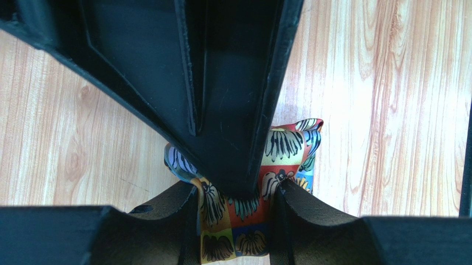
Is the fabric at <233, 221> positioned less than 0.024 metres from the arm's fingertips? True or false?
False.

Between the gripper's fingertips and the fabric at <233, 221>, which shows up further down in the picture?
The fabric at <233, 221>.

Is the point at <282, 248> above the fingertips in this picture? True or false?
False.

